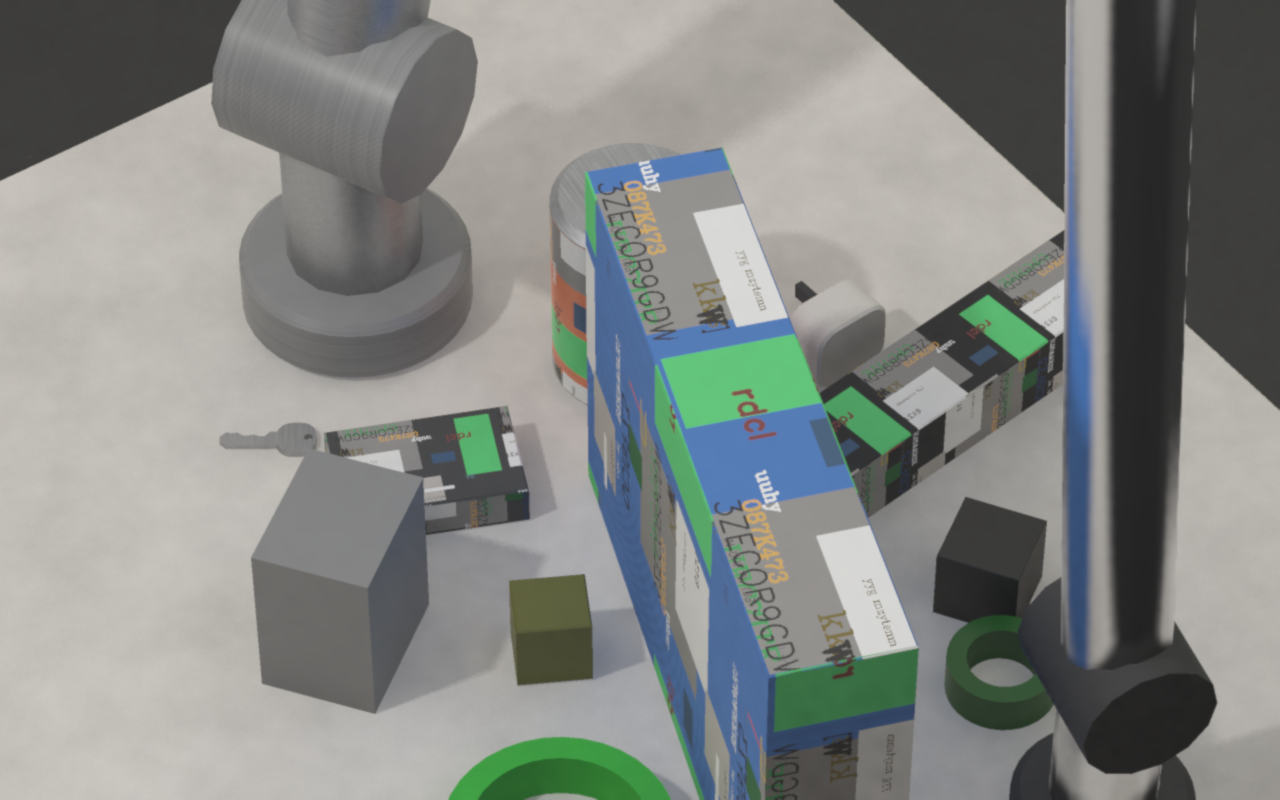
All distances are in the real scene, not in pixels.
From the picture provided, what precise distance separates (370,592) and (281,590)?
4.2cm

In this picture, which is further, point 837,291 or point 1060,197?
point 1060,197

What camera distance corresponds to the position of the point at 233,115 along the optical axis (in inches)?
86.73

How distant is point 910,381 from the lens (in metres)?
2.226

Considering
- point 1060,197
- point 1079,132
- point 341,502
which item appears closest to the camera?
point 1079,132

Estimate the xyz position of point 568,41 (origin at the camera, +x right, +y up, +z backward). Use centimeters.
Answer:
(-3.5, 17.7, -243.8)

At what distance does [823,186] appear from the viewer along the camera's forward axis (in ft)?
7.768

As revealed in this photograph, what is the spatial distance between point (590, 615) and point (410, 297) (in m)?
0.211

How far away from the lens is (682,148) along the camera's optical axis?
238.6 centimetres

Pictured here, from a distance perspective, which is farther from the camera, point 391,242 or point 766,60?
point 766,60

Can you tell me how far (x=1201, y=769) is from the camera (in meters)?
2.122

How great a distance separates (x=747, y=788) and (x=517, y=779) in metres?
0.142

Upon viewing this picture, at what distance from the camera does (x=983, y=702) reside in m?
2.126

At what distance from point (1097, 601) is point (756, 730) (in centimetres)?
14.4

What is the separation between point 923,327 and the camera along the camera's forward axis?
2249 millimetres

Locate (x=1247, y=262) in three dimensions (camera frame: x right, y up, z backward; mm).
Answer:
(441, 100, -3573)

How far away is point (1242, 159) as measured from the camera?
143.57 inches
